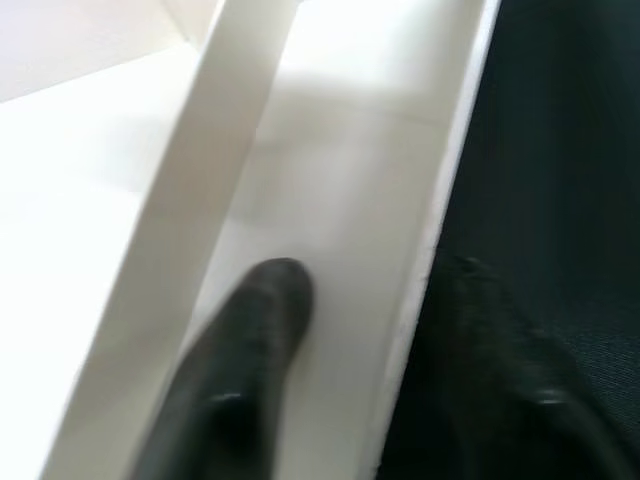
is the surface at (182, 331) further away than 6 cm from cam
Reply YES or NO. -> YES.
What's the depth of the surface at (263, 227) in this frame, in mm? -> 120 mm.
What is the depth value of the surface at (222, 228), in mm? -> 122 mm.
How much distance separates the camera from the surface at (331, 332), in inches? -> 4.0 in.
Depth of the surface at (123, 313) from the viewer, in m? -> 0.088 m.
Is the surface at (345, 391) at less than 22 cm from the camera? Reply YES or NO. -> YES.
